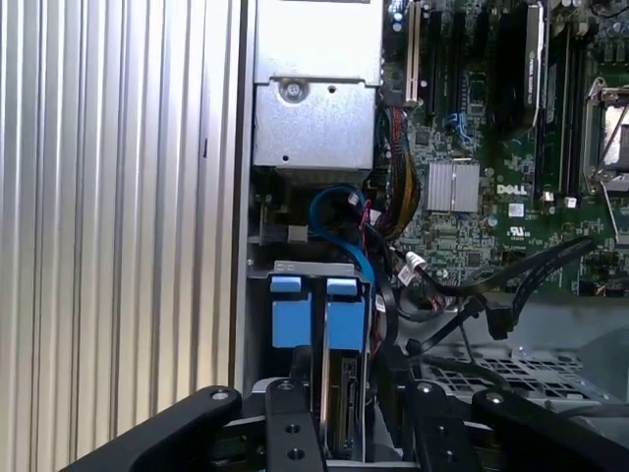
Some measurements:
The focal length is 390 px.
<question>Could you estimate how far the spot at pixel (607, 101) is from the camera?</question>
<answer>0.332 meters</answer>
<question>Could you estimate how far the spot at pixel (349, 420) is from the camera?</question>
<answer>0.221 meters</answer>
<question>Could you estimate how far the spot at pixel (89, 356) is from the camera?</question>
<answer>0.373 meters</answer>
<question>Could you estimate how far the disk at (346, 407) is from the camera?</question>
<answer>0.220 meters</answer>
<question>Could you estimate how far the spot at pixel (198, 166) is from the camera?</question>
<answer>0.371 meters</answer>
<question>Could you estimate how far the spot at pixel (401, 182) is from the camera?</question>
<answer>0.271 meters</answer>
